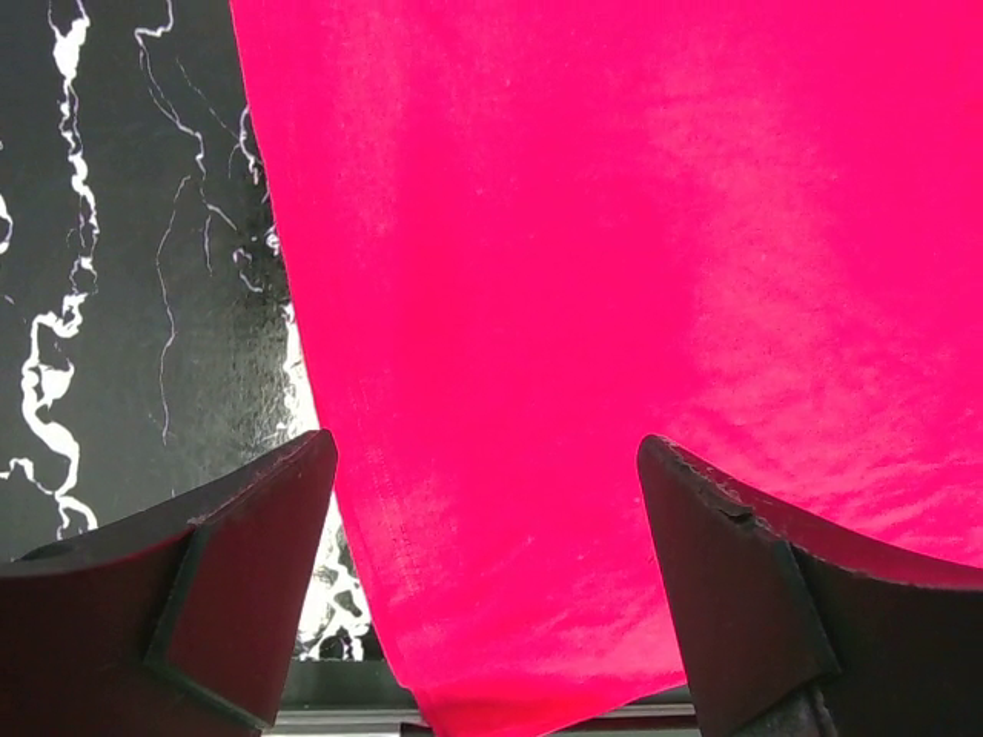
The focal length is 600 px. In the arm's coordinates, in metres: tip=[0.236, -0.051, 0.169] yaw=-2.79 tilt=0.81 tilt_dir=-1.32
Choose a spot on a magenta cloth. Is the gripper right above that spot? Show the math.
Magenta cloth: at (581, 229)
Where the gripper would land: (453, 392)
Gap right in the picture ≈ 0.064 m
Gap up in the picture ≈ 0.085 m
Picture right, in the arm's axes = (cos(yaw), sin(yaw)) = (cos(-2.79), sin(-2.79)) = (-0.939, -0.344)
Picture up, in the arm's axes = (-sin(yaw), cos(yaw)) = (0.344, -0.939)
Move = gap right · picture right + gap up · picture up = 0.064 · (-0.939, -0.344) + 0.085 · (0.344, -0.939) = (-0.031, -0.102) m
Goal = tip + move = (0.236, -0.051) + (-0.031, -0.102) = (0.205, -0.153) m
Length of the move = √((-0.031)² + (-0.102)²) = 0.107 m
Lined up (within 0.02 m)? 0.107 ≥ 0.02, so no
